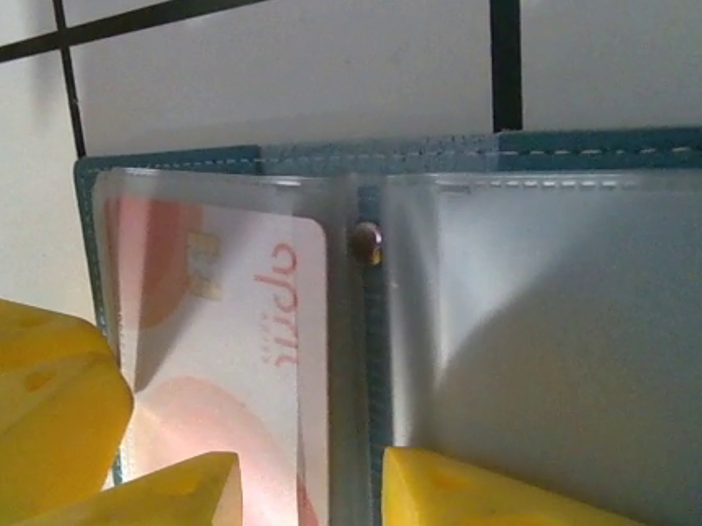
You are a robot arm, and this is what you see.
Which would the camera see as farther away: the spot at (592, 54) or the spot at (310, 292)?
spot at (310, 292)
Less than 6 centimetres from the camera: is that where the spot at (592, 217) is? Reply YES or NO.
NO
Under 4.5 centimetres from the camera, the spot at (274, 4)? Reply YES or NO.
NO
Estimate the camera's range to the spot at (70, 419). [cm] Just the number.
11.0
How far off is the spot at (352, 230) from whoever took this picture (cm)? Just the number.
9.7
distance from camera to the spot at (434, 145) (cm)? Just the number.
9.1
From the spot at (434, 145), how far is the spot at (310, 292) (cm)? Just the number.
2.8
